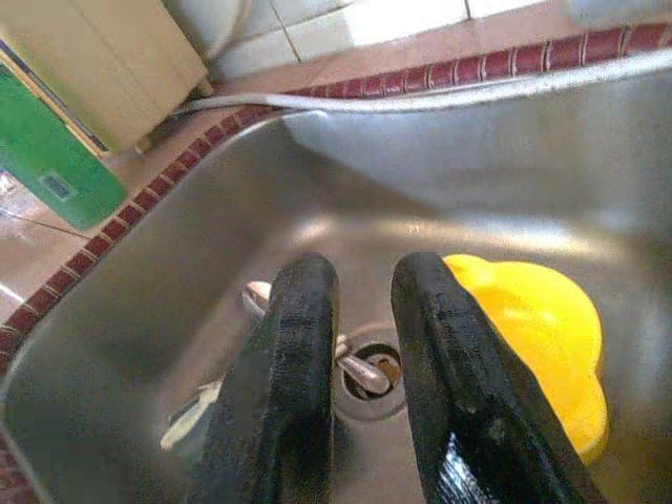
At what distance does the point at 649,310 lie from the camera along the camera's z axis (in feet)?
0.814

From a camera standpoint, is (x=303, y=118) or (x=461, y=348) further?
(x=303, y=118)

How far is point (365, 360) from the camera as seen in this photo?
0.350 meters

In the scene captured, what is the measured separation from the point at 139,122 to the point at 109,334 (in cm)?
21.1

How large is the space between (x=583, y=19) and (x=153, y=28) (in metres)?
0.394

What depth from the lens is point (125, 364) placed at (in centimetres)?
36.5

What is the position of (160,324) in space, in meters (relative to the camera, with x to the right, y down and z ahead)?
(-0.161, 0.072, 0.389)

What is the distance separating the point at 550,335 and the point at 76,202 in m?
0.377

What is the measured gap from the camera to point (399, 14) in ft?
1.138

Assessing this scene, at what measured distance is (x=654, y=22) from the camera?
8.25 inches

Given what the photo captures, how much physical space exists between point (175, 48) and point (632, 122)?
429 mm

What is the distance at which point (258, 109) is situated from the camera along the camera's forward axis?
407 mm

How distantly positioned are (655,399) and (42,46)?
0.513 meters

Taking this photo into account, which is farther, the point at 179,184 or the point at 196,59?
the point at 196,59

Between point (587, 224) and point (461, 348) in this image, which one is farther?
point (587, 224)

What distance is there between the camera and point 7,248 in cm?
46.0

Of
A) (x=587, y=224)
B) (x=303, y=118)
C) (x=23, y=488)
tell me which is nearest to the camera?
(x=23, y=488)

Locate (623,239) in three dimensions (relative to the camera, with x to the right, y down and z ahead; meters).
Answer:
(0.181, -0.004, 0.263)

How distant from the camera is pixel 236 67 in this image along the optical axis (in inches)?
19.50

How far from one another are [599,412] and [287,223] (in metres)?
0.332

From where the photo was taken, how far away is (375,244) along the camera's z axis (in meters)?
0.418

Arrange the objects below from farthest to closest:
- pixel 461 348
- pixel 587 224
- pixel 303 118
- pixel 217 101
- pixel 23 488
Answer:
pixel 217 101 → pixel 303 118 → pixel 587 224 → pixel 23 488 → pixel 461 348

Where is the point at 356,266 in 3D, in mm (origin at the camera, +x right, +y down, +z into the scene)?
(21, 20, 422)
